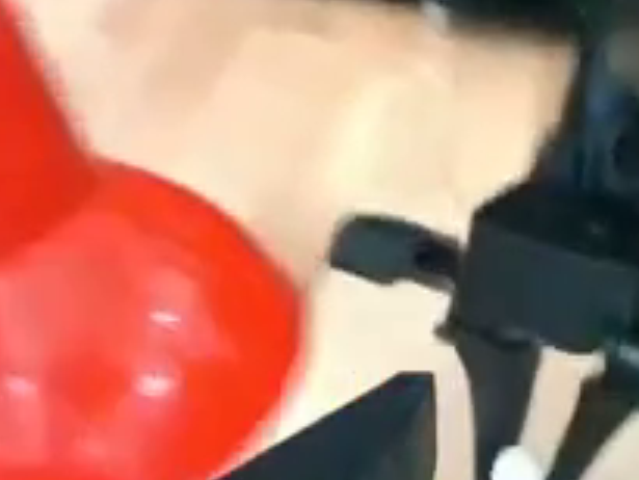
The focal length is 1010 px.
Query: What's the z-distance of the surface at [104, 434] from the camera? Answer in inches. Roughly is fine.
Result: 10 in.
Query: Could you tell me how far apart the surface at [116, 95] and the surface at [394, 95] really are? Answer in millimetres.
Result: 163 mm.
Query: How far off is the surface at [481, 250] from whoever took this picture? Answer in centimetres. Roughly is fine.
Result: 31 cm.
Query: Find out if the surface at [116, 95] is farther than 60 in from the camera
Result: No.
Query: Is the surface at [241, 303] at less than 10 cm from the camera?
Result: No.
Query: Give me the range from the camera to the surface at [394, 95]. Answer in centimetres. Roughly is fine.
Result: 65 cm.
